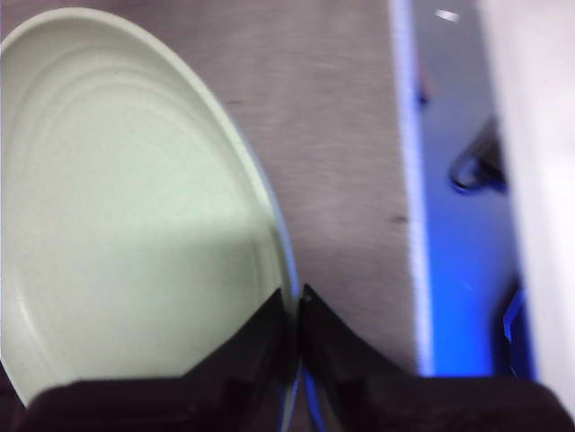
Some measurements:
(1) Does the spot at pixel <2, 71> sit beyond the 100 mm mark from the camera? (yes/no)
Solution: Yes
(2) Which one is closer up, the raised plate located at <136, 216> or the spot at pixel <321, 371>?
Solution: spot at pixel <321, 371>
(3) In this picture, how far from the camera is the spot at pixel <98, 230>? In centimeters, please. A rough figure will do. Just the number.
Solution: 18
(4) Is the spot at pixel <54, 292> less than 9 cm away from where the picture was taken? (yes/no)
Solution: No
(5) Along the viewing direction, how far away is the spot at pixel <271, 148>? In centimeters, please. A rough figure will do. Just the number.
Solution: 30
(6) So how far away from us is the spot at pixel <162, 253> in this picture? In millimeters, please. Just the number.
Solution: 169
